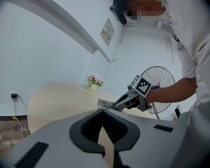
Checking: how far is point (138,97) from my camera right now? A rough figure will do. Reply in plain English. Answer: Looking through the camera, point (138,97) is about 22cm away.
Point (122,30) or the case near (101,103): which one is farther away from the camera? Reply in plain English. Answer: As for point (122,30) and the case near (101,103), the farther away is point (122,30).
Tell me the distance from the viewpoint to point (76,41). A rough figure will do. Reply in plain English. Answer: Along the camera's viewing axis, point (76,41) is 72cm out.
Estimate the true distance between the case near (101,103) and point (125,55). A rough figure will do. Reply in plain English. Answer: The real-world distance between the case near (101,103) and point (125,55) is approximately 174cm.
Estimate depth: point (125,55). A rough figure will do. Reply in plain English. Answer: From the lens, point (125,55) is about 159cm away.
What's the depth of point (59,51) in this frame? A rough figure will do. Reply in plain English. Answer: From the lens, point (59,51) is about 58cm away.
